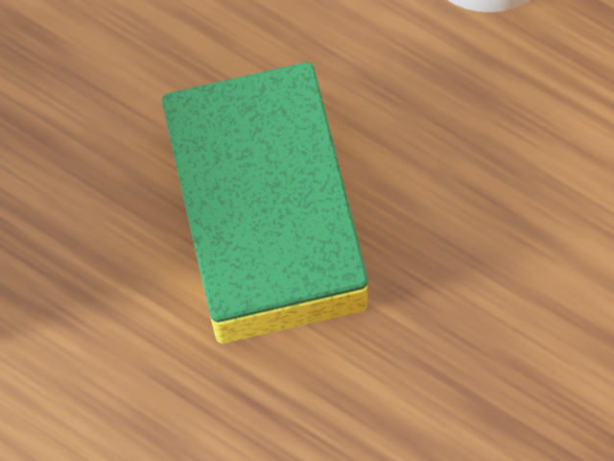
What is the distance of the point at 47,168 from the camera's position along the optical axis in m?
0.787

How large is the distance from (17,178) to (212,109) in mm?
89

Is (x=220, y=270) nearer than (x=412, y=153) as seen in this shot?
Yes

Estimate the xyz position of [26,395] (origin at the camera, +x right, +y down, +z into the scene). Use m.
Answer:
(-0.107, 0.063, 0.759)

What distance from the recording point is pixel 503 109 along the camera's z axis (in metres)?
0.791

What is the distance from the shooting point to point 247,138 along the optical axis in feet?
2.458

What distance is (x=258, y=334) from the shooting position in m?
0.761

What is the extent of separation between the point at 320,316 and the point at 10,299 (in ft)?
0.397

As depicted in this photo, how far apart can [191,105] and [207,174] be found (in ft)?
0.093

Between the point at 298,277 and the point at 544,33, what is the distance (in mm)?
153

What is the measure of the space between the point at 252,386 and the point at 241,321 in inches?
1.30

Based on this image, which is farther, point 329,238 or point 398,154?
point 398,154

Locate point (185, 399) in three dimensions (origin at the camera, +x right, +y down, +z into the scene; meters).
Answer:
(-0.046, 0.064, 0.758)

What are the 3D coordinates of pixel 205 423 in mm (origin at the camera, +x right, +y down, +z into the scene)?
(-38, 73, 755)

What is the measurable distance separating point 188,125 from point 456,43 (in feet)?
0.394

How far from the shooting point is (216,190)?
2.438ft

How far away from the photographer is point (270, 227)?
73.8 cm

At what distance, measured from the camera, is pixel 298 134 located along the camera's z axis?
0.749 m

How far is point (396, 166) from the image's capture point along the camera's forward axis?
0.784 metres

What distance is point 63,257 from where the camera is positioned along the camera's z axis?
77.6cm
